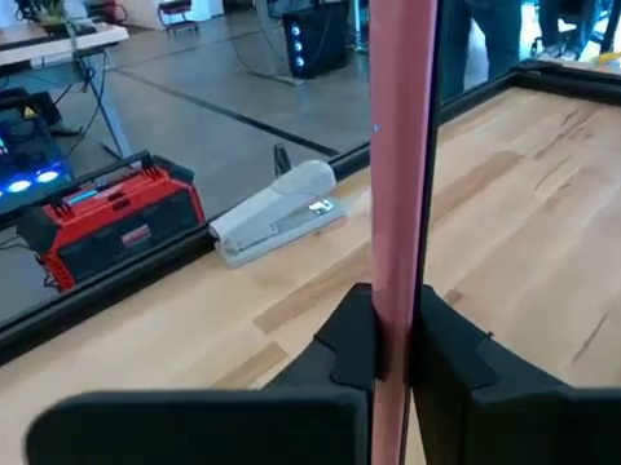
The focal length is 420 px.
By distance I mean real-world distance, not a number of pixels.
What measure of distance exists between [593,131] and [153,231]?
4.621 ft

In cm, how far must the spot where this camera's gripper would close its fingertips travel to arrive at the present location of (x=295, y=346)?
18.6

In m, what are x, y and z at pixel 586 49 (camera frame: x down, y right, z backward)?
(-1.437, 2.159, -3.056)

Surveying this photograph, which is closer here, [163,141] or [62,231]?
[62,231]

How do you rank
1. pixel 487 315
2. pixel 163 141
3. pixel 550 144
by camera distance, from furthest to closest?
pixel 163 141 → pixel 550 144 → pixel 487 315

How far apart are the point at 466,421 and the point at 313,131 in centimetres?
277.3

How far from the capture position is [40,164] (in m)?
2.287

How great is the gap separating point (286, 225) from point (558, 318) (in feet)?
0.752

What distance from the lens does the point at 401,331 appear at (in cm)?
8.3

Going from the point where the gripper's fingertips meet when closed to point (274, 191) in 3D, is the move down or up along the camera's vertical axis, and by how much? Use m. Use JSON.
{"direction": "up", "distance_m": 0.056}

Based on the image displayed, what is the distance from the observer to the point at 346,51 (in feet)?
12.342

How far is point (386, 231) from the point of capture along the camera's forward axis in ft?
0.246

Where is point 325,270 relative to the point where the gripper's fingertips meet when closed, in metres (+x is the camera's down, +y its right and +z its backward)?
(0.011, -0.009, -0.235)

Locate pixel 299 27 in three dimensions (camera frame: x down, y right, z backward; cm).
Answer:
(-165.5, -8.2, -340.8)

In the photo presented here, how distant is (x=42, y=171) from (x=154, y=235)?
45.19 inches

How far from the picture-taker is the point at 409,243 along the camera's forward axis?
0.245 ft

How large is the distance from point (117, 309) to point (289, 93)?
328.8cm

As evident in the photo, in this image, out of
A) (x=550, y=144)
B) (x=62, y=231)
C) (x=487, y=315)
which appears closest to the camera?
(x=487, y=315)

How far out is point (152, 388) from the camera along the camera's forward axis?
0.273m

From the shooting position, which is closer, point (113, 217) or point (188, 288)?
point (188, 288)

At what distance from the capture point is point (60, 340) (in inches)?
12.65

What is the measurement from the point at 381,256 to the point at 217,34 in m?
5.888

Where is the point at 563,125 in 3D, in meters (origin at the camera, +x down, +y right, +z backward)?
(-0.137, 0.324, -0.505)

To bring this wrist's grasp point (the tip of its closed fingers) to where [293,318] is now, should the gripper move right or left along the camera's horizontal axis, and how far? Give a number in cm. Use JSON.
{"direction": "left", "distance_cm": 3.3}

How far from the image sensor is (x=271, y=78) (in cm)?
374.5

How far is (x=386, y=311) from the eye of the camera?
82mm

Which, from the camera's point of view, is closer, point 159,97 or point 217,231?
point 217,231
